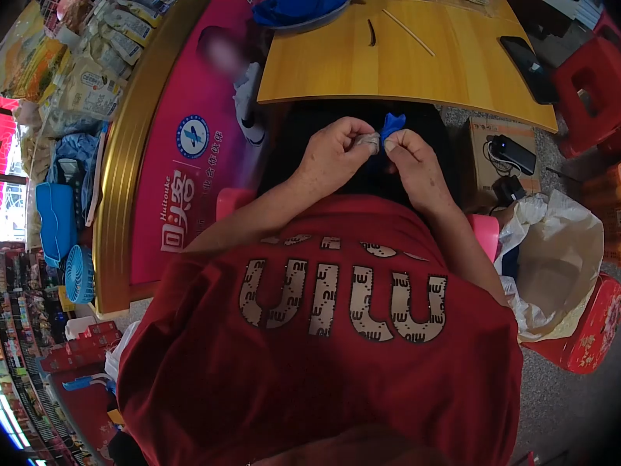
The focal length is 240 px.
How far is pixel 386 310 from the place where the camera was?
6.28 inches

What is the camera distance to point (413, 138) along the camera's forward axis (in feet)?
0.80

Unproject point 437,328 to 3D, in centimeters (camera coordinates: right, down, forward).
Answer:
(9.2, 7.0, 14.6)

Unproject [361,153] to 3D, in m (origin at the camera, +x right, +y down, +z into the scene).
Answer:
(0.059, -0.090, 0.259)

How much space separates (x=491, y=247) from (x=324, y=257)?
27.3 centimetres

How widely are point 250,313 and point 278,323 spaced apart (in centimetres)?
2.1

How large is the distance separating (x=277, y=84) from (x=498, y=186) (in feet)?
2.16

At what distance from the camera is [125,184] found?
0.28m

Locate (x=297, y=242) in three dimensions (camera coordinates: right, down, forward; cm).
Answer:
(-1.0, 0.8, 19.8)

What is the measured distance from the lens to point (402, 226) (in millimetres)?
249

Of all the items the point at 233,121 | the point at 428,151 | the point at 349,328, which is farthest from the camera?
the point at 233,121

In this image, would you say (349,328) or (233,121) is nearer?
(349,328)

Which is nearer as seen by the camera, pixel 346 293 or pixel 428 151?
pixel 346 293

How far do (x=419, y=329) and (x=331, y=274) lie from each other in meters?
0.08

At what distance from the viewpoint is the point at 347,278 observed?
0.17 metres

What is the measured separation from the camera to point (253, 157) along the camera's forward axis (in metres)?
0.63

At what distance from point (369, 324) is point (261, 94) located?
43.7cm

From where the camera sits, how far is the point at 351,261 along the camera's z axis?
18.1cm

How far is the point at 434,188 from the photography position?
236 millimetres

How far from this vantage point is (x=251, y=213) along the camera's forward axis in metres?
0.27

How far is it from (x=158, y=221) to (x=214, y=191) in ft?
0.53

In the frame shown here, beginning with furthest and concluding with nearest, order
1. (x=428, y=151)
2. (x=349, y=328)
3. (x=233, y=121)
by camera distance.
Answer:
1. (x=233, y=121)
2. (x=428, y=151)
3. (x=349, y=328)
